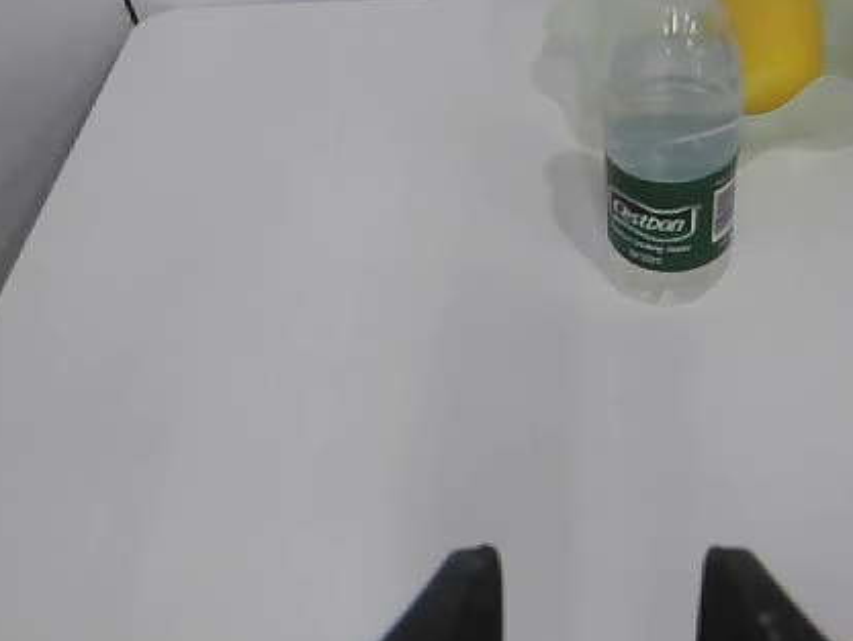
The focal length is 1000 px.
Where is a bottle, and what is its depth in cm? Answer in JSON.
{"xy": [671, 93], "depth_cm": 39.5}
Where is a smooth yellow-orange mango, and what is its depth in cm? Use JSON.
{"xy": [772, 5], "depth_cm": 53.2}
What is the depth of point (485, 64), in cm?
61.3
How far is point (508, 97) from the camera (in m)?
0.588
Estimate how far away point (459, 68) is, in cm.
61.1
